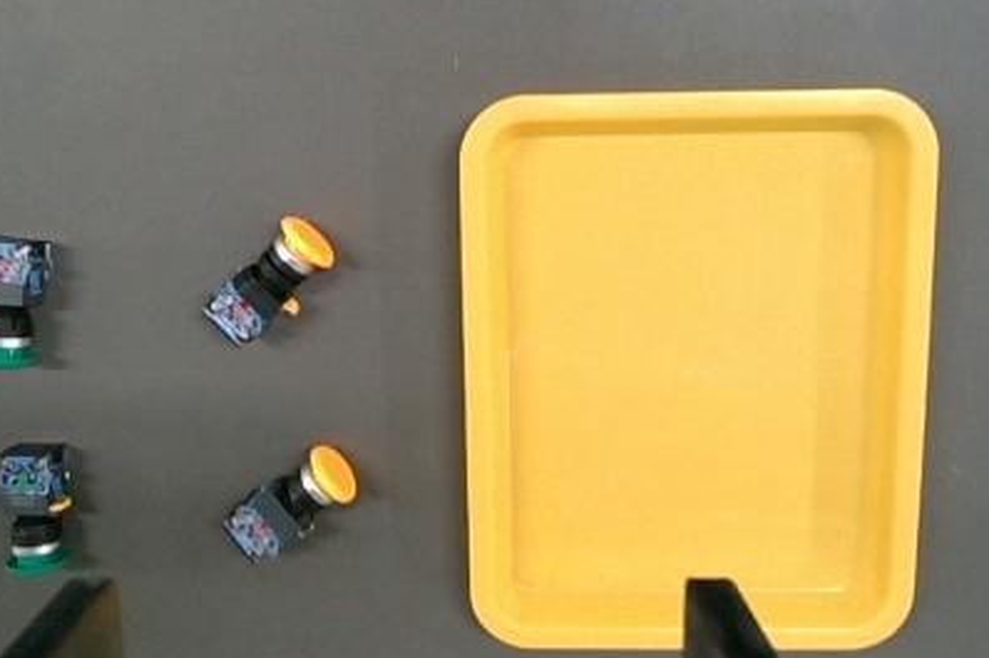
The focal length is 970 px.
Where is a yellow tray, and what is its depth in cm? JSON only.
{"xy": [704, 373], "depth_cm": 57.8}
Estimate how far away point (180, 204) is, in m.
0.587
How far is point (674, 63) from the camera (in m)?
0.553
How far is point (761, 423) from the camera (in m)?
0.581
